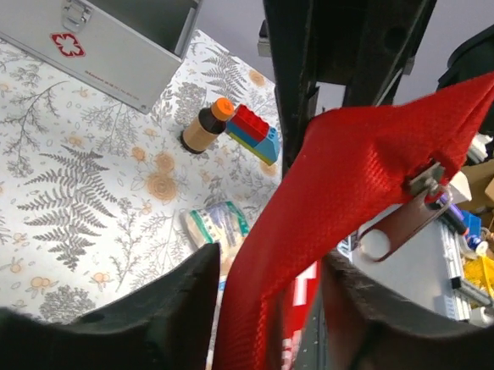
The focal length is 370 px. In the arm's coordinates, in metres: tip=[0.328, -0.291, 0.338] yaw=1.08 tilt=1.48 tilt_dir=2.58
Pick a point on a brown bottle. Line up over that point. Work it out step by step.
Brown bottle: at (207, 126)
Going straight down, the gripper lands at: (81, 365)
Offset right in the image ≈ 0.069 m
Offset up in the image ≈ 0.319 m
Image right, in the arm's axes = (cos(yaw), sin(yaw)) = (cos(1.08), sin(1.08)) = (0.471, 0.882)
Image up, in the arm's axes = (-sin(yaw), cos(yaw)) = (-0.882, 0.471)
Move = offset right · image right + offset up · image up = 0.069 · (0.471, 0.882) + 0.319 · (-0.882, 0.471) = (-0.249, 0.211) m
Goal = tip + move = (0.328, -0.291) + (-0.249, 0.211) = (0.079, -0.080) m
Length of the move = √((-0.249)² + 0.211²) = 0.326 m
Lined up before moving (within 0.02 m)? 0.326 ≥ 0.02, so no
